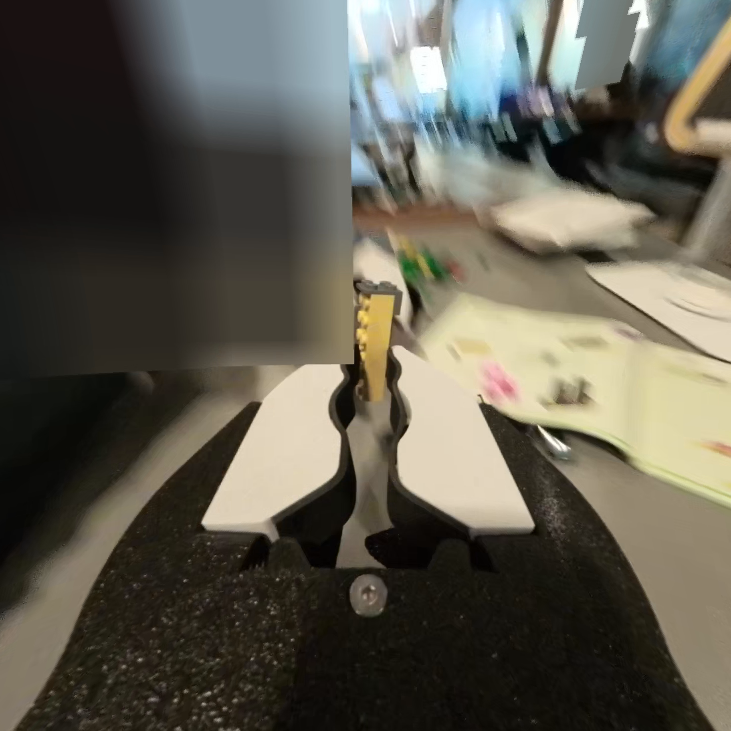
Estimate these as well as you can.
Input: So how far away from us is point column 285, row 386 in this picture, in cm? Format: JSON
Output: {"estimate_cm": 10.2}
Input: Distance, point column 552, row 130 to point column 588, row 126, in cm? Format: JSON
Output: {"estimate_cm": 45.6}
Input: Distance of point column 492, row 242 relative to point column 592, row 316, in cm? Format: JSON
Output: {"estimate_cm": 25.0}
Input: depth from camera for point column 604, row 435
Answer in cm. Format: JSON
Output: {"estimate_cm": 22.1}
Input: What is the true 3D distance from point column 485, row 377 to point column 604, row 435, in cm? Format: JSON
Output: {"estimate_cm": 10.0}
Input: How far from the camera would you say point column 492, row 242 is, in cm? Format: JSON
Output: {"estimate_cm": 56.0}
Input: Which of these is closer to the viewer: point column 592, row 316 or point column 552, row 130? Format: JSON
Output: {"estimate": "point column 592, row 316"}
Input: What depth would a depth sensor at the camera report for point column 588, row 126, in cm? Format: JSON
Output: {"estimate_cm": 276.9}
